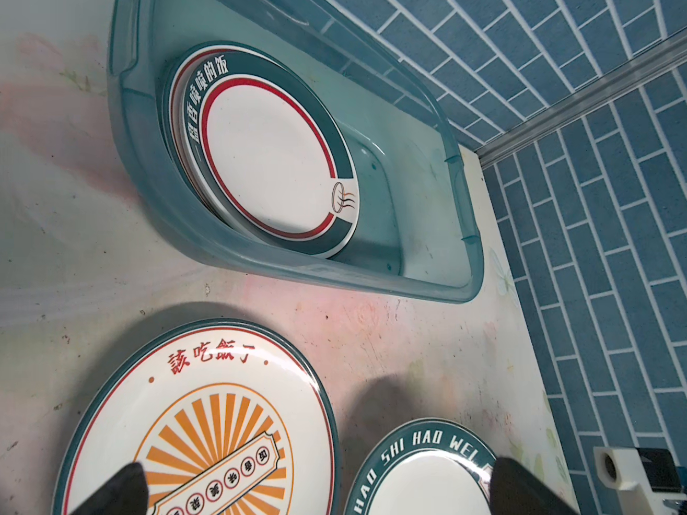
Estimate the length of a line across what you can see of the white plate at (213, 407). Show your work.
Physical size: about 17.2 cm
Opposite edges: (73, 438), (337, 438)
Size in the image = 337 - 73 = 264 px
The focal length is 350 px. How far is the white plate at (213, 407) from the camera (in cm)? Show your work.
Depth = focal length * physical size / size in the image = 350 * 17.2 / 264 = 22.8 cm
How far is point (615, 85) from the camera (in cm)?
61.0
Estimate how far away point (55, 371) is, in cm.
19.2
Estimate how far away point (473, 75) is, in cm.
56.0
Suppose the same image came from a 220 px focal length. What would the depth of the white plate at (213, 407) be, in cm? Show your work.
Depth = focal length * physical size / size in the image = 220 * 17.2 / 264 = 14.3 cm
